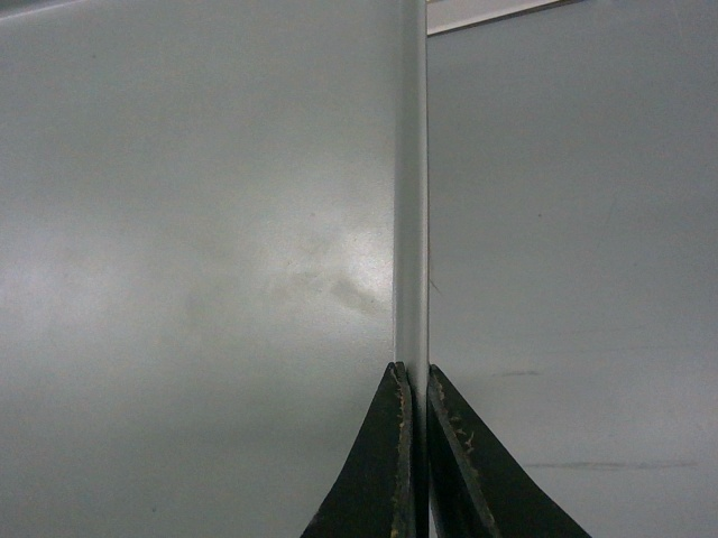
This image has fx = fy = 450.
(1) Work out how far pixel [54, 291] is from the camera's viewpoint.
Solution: approx. 0.137 metres
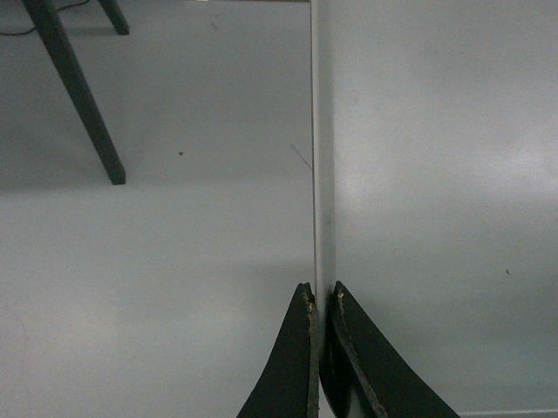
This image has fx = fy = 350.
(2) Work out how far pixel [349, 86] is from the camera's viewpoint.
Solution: approx. 0.122 metres
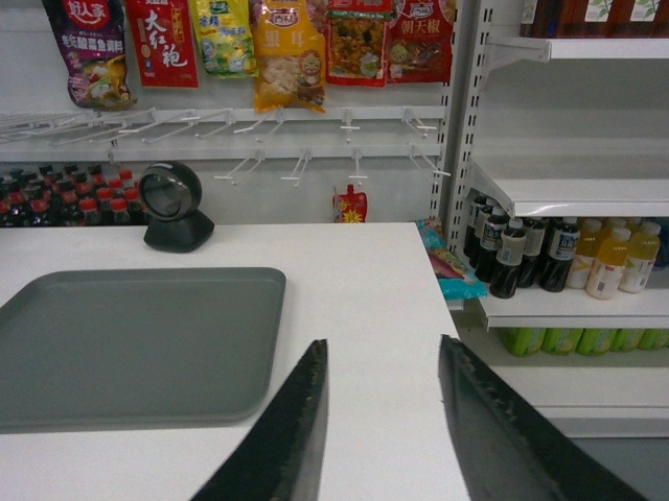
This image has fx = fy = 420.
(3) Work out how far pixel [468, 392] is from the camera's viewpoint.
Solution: approx. 0.082 metres
